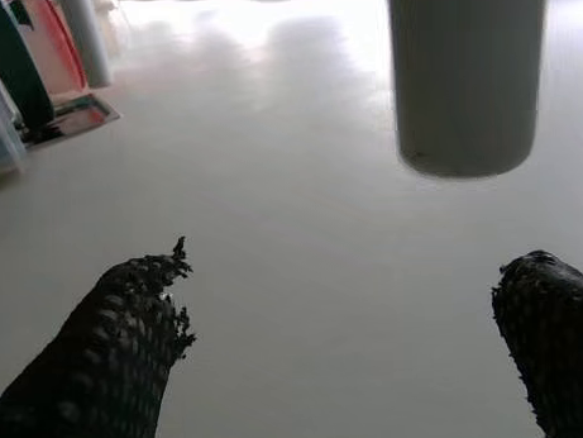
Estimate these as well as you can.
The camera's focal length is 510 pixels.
the spot at pixel (141, 337) depth - 0.08 m
measured depth of the spot at pixel (106, 82) - 0.58 m
dist the spot at pixel (141, 337) to the spot at pixel (106, 82) - 0.56 m
the spot at pixel (560, 398) depth from viewpoint - 0.08 m
the spot at pixel (62, 394) camera distance - 0.06 m
the spot at pixel (154, 357) depth from viewpoint - 0.08 m
the spot at pixel (128, 333) depth value - 0.07 m
distance camera to the spot at pixel (565, 437) - 0.07 m
